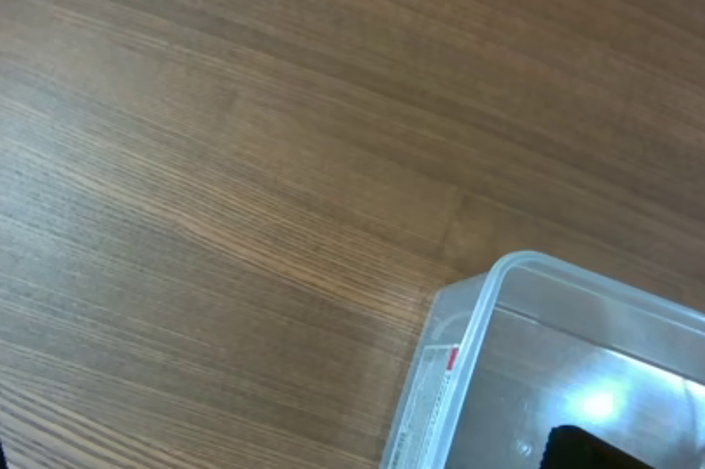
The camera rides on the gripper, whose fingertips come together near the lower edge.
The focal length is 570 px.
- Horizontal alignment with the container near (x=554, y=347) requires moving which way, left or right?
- Right for the container near (x=554, y=347).
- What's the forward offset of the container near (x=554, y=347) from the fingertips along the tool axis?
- 0.235m forward.
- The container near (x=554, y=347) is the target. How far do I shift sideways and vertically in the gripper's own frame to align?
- It's 0.181m right and 0.147m down.
